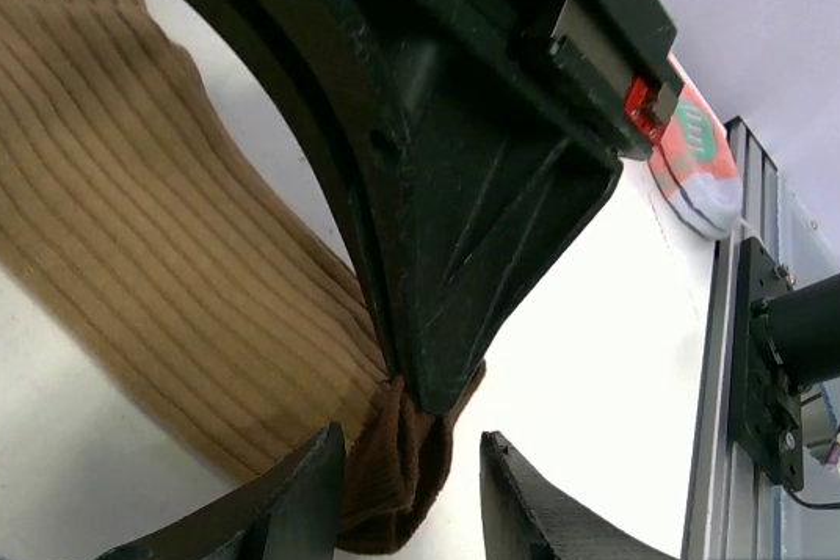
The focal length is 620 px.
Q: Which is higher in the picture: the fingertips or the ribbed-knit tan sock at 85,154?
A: In the picture, the ribbed-knit tan sock at 85,154 appears higher than the fingertips.
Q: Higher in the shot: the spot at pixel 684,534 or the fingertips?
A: In the shot, the fingertips appear higher than the spot at pixel 684,534.
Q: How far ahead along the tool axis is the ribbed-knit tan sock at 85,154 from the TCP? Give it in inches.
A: About 2.5 inches, forward only.
